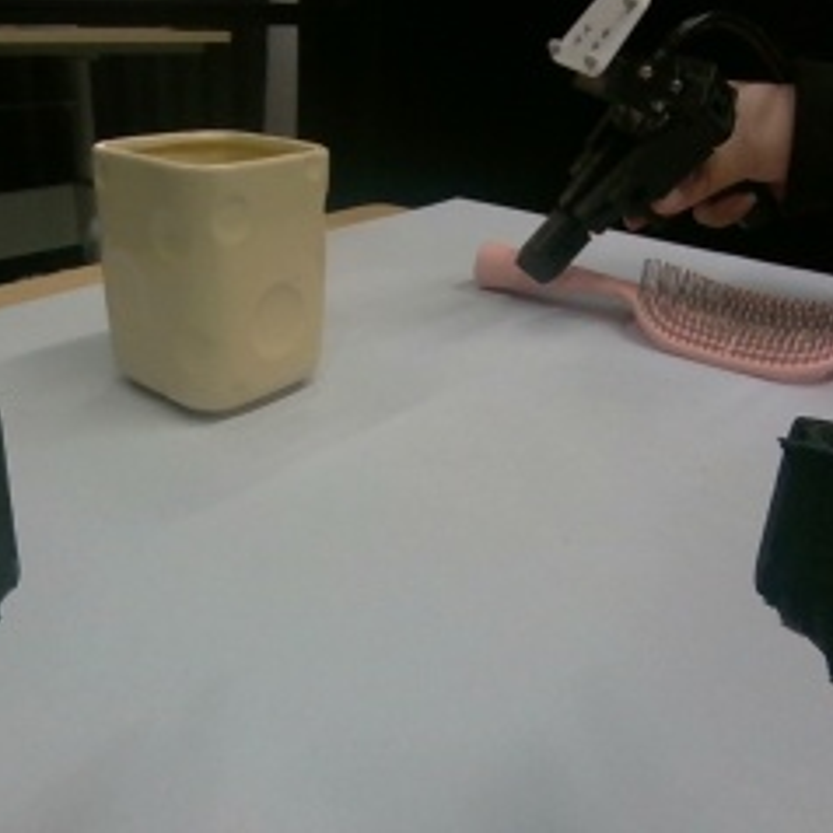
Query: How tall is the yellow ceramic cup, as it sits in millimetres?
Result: 110 mm.
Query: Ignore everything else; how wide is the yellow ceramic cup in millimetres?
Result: 96 mm.
